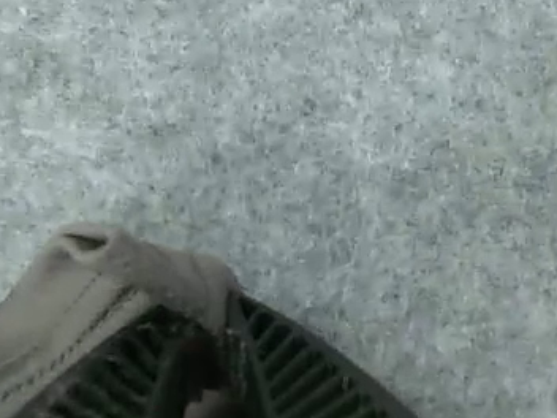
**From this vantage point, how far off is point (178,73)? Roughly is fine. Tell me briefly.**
Relative to the camera, point (178,73) sits at a depth of 16 centimetres.

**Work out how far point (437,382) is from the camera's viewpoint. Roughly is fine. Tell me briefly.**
Looking through the camera, point (437,382) is about 16 centimetres away.

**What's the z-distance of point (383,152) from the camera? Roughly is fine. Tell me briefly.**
The camera is separated from point (383,152) by 16 centimetres.

